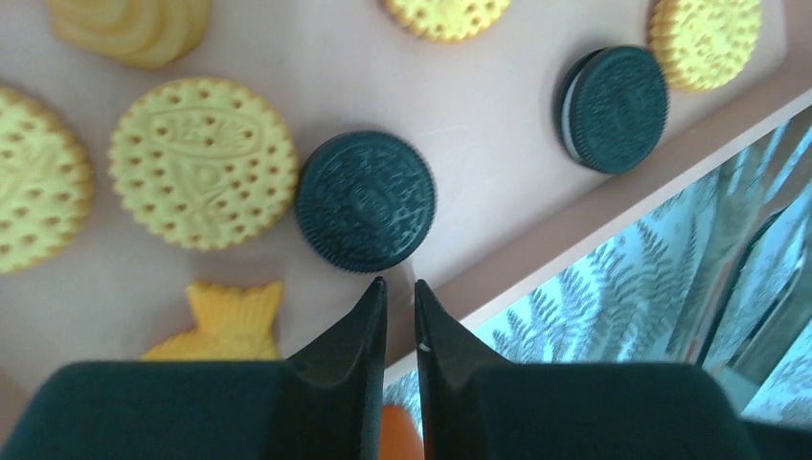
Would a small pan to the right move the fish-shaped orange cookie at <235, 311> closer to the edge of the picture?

yes

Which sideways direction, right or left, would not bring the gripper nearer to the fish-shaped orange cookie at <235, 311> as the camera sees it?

right

